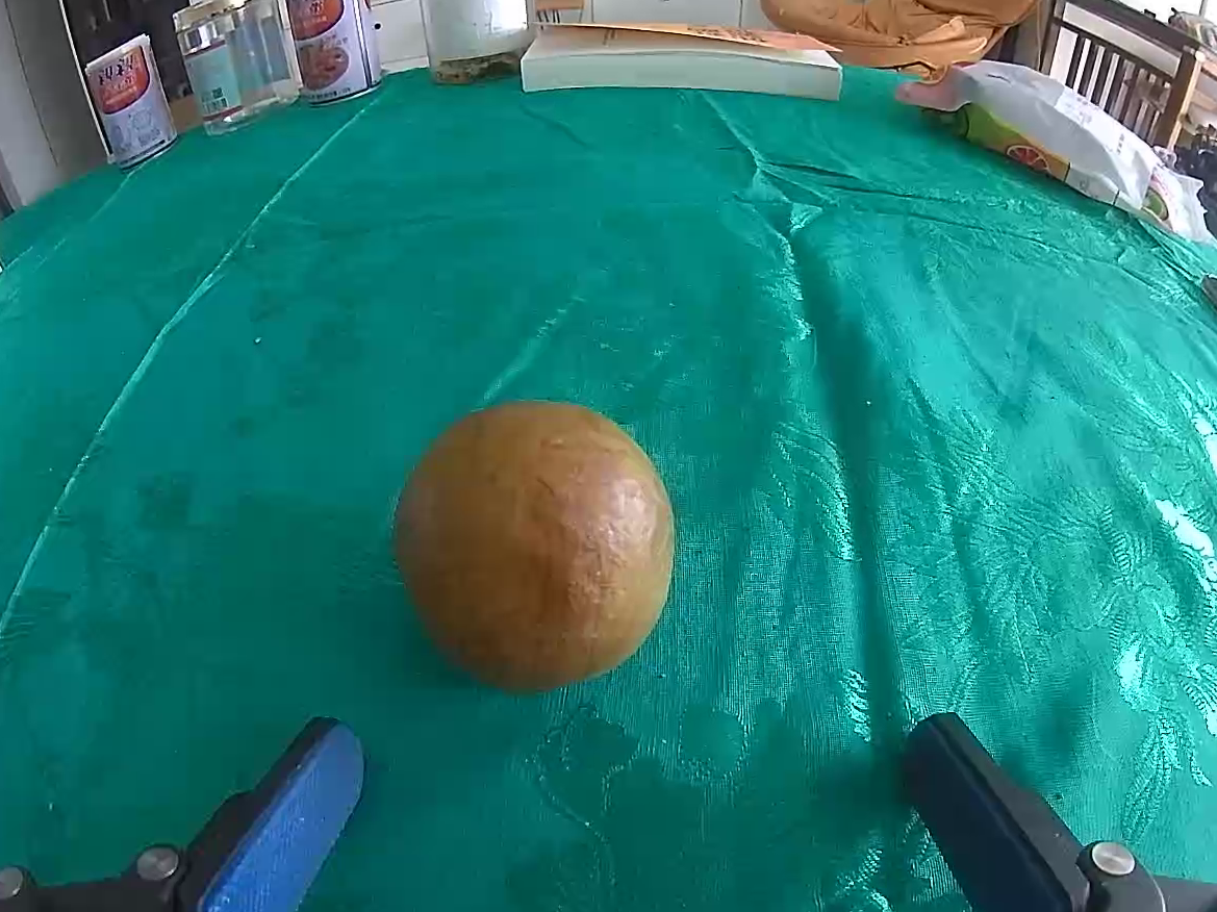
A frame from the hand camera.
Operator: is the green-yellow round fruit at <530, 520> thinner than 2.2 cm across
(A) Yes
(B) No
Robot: (B) No
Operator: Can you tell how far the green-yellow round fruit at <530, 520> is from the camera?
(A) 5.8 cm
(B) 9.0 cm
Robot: (B) 9.0 cm
